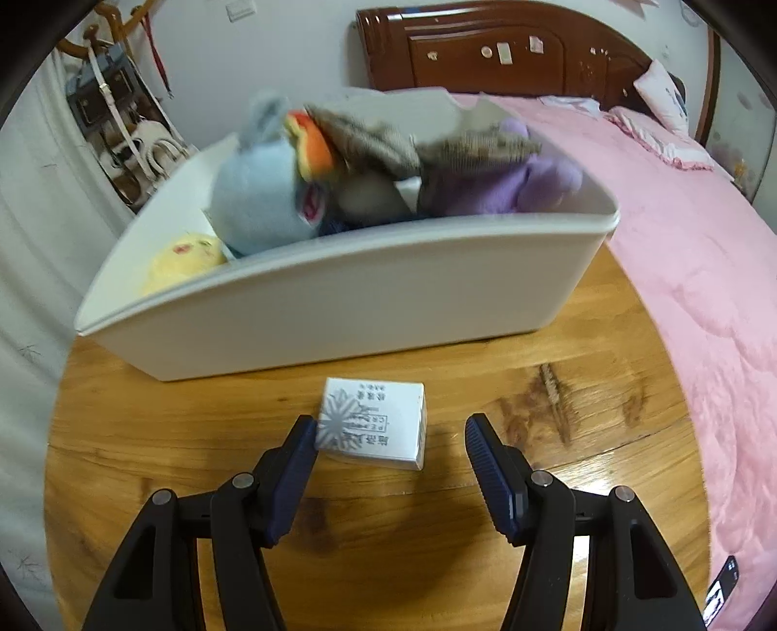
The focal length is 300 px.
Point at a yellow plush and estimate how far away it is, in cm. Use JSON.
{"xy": [184, 257], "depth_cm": 16.9}
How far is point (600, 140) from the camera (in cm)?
57.4
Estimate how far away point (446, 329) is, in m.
0.150
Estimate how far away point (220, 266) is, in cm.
18.4
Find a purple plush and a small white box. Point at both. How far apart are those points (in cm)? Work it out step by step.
Purple plush: at (515, 189), depth: about 12.4 cm
Small white box: at (373, 422), depth: about 11.0 cm
Difference across the image: about 12.4 cm
Depth difference = 12.4 - 11.0 = 1.4 cm
Total distance = sqrt(difference across the image^2 + depth difference^2) = sqrt(12.4^2 + 1.4^2) = 12.5 cm
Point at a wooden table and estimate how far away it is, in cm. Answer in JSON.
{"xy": [485, 558], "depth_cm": 10.7}
